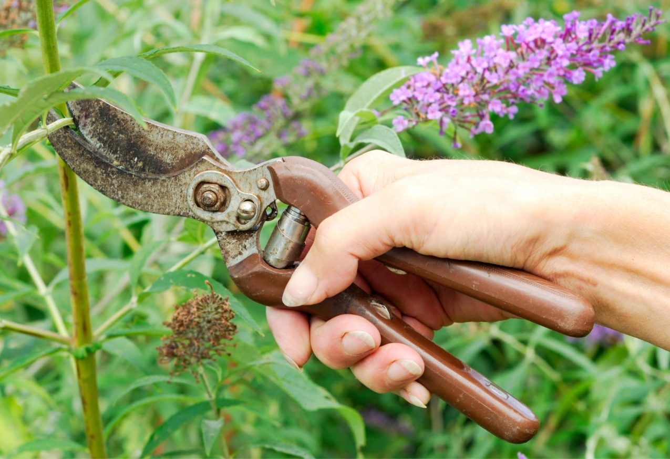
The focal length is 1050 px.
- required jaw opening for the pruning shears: 5 centimeters
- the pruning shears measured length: 21 centimeters
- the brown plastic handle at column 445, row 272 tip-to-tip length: 13 centimeters
